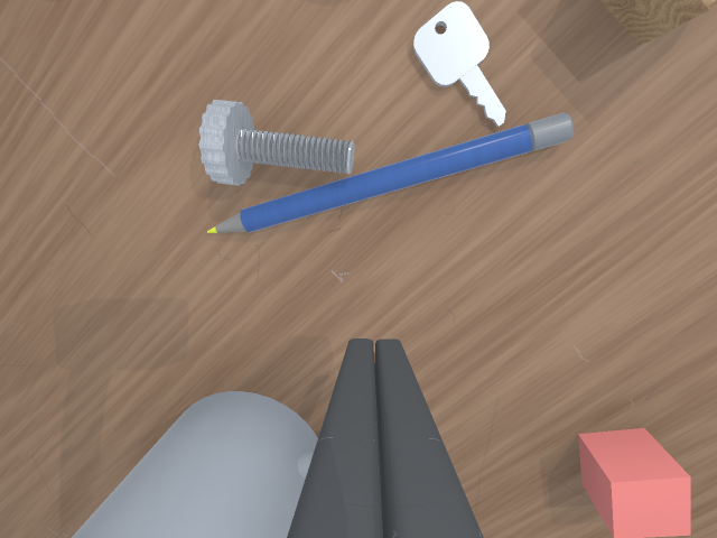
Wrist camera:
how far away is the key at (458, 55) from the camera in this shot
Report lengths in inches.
approx. 5.1 inches
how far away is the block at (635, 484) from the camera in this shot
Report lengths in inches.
approx. 5.5 inches
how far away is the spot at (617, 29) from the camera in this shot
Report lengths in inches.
approx. 5.0 inches
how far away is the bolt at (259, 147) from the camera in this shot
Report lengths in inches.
approx. 5.1 inches
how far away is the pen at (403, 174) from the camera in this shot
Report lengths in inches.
approx. 5.4 inches
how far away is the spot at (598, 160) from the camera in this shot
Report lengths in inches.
approx. 5.4 inches
